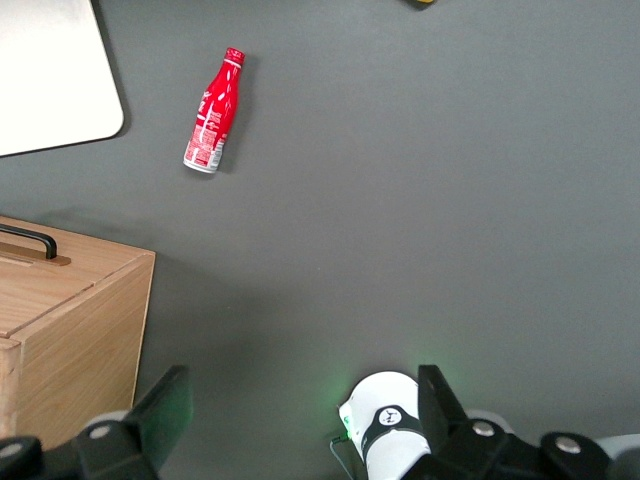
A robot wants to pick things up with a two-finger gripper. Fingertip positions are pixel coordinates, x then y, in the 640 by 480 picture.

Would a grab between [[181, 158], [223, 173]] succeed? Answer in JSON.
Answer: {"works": false, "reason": "off_balance"}

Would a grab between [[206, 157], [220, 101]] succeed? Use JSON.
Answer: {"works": false, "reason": "too_narrow"}

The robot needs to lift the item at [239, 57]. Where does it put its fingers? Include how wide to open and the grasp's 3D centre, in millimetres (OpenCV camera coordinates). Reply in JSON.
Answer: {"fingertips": [[198, 103], [240, 120]], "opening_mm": 70, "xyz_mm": [-165, -202, 602]}

